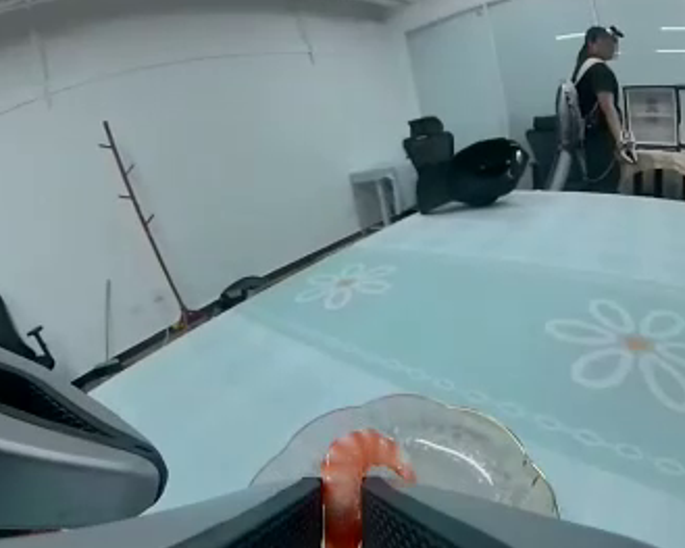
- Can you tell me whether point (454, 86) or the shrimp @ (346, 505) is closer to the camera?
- The shrimp @ (346, 505)
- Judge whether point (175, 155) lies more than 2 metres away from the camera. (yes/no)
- Yes
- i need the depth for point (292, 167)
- 3.05 metres
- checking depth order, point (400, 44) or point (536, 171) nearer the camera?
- Point (536, 171)
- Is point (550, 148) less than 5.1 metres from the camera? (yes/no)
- Yes
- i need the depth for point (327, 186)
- 3.32 metres
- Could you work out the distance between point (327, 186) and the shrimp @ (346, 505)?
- 3.38 metres
